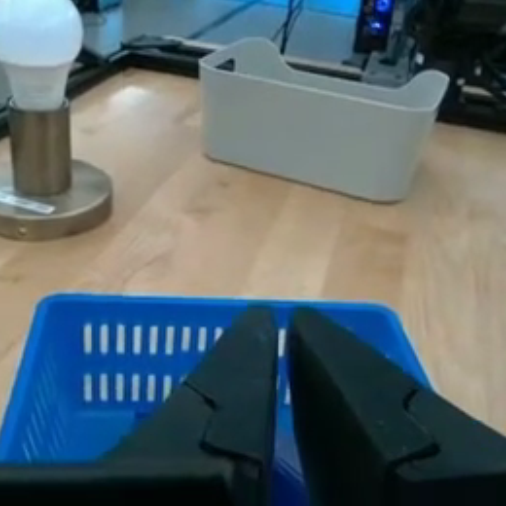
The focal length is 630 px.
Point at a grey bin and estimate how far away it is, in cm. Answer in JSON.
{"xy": [322, 131], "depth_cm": 49.5}
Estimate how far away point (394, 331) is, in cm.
27.0
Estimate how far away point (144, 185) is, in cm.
49.8
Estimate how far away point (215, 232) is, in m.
0.44
